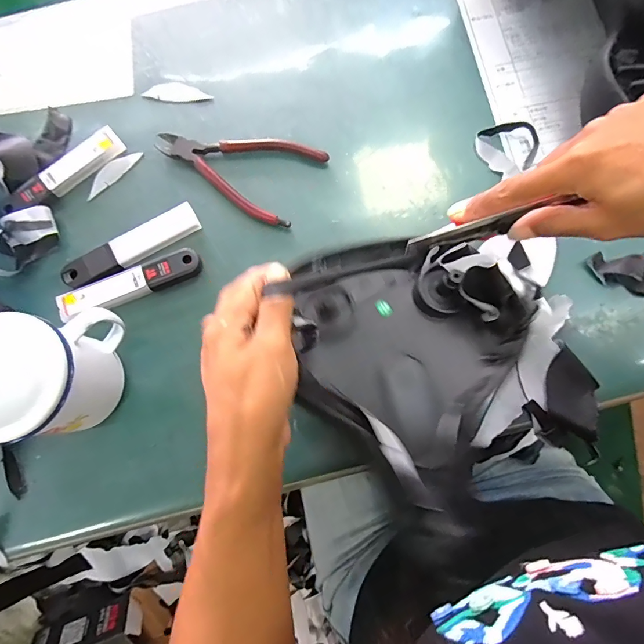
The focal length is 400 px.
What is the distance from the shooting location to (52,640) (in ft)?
1.784

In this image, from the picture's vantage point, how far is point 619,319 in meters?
0.338

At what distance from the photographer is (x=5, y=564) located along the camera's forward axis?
32.1 centimetres

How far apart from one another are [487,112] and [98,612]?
31.82 inches

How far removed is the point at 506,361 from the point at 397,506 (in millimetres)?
121

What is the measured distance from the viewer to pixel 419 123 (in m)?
0.384

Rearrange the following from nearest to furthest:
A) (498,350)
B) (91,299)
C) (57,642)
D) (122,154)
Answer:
(498,350)
(91,299)
(122,154)
(57,642)

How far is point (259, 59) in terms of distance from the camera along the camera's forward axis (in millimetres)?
410

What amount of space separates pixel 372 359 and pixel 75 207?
32.1 cm

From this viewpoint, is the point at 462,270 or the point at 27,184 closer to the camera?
the point at 462,270

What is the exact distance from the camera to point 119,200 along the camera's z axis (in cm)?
38.6

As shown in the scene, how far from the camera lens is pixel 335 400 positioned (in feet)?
0.840

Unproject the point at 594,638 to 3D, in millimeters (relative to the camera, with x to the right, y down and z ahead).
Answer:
(105, 122, 150)

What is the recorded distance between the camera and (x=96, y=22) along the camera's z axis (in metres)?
0.442

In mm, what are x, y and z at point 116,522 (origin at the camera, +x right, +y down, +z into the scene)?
(-171, 168, 328)

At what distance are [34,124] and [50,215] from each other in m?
0.114

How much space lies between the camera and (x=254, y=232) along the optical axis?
37.0cm

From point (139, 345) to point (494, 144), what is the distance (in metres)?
0.376

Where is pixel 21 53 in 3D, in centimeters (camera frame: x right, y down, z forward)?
(-32.2, -28.8, 43.2)

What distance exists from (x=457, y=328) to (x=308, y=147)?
0.722 ft

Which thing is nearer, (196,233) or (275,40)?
(196,233)

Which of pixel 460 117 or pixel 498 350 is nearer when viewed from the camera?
pixel 498 350

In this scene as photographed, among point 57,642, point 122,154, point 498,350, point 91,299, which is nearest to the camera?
point 498,350
